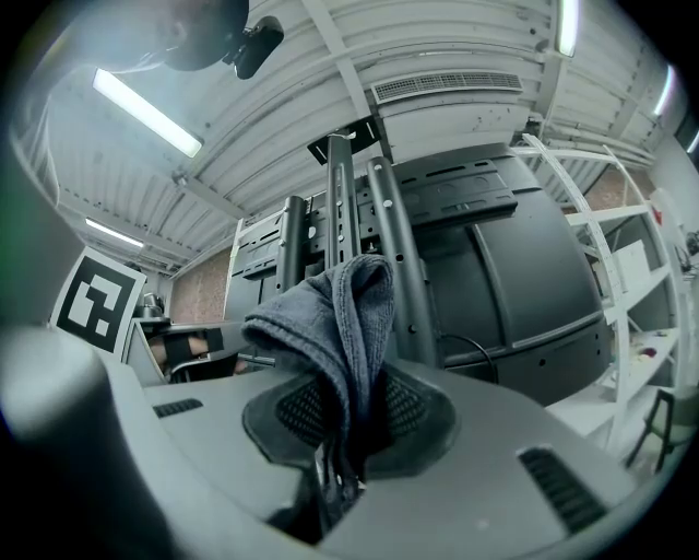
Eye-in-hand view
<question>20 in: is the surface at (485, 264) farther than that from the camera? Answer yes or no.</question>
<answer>no</answer>
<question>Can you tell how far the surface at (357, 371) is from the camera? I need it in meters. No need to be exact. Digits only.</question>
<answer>0.07</answer>
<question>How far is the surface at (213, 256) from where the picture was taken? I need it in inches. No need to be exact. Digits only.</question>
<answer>103</answer>
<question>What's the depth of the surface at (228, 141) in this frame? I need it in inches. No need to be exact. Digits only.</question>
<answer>46</answer>
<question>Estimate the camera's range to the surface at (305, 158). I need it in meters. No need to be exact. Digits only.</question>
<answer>1.57</answer>
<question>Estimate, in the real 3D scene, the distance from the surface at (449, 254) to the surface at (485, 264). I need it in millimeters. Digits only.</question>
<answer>75</answer>
